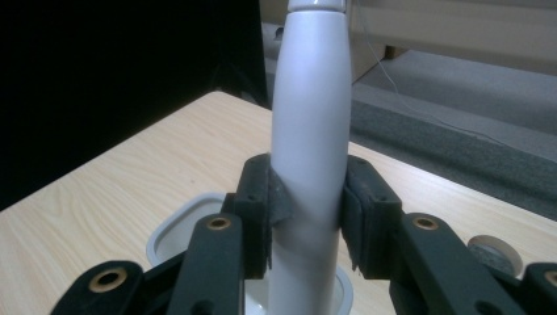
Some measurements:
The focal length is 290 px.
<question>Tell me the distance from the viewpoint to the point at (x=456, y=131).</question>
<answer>56.8 in</answer>
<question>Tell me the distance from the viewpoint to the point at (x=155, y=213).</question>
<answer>15.1 in</answer>
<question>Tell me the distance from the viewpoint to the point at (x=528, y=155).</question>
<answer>50.6 in</answer>
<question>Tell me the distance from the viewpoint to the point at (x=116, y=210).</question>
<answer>15.5 in</answer>
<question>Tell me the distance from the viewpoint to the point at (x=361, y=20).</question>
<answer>58.0 in</answer>
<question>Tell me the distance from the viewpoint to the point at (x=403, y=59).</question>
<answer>79.7 in</answer>
